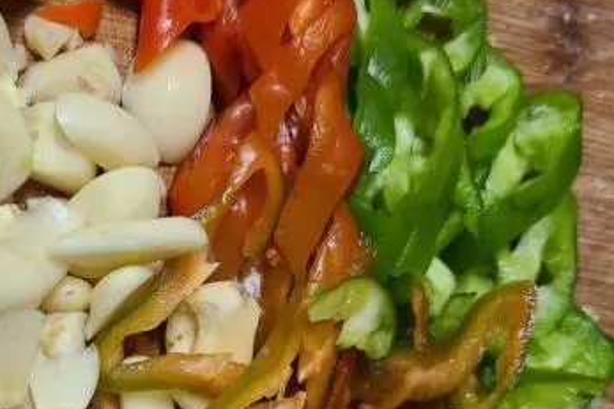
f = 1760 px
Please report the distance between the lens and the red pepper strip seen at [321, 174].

Its depth is about 30.1 cm.

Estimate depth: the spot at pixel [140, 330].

Somewhere near 30.4 cm.

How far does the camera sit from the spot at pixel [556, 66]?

It's roughly 34.2 cm from the lens.

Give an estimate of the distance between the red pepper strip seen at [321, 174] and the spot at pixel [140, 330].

approx 4.1 cm

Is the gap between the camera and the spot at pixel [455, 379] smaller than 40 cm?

Yes.

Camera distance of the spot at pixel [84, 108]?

29.8 cm or so.

